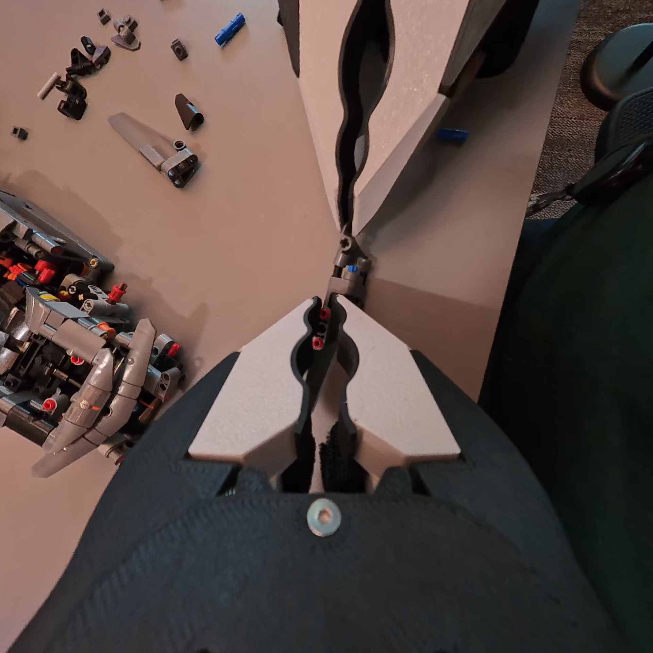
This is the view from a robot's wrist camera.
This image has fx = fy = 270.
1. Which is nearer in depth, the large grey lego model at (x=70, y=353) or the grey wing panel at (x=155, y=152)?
The large grey lego model, I think.
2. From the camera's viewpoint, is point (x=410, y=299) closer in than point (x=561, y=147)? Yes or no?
yes
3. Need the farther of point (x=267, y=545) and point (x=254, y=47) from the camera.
Point (x=254, y=47), I'd say.
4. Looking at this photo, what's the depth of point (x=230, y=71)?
I'd say 188mm.
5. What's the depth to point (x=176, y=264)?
Around 188mm.
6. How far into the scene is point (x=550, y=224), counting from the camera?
It's about 181mm away.
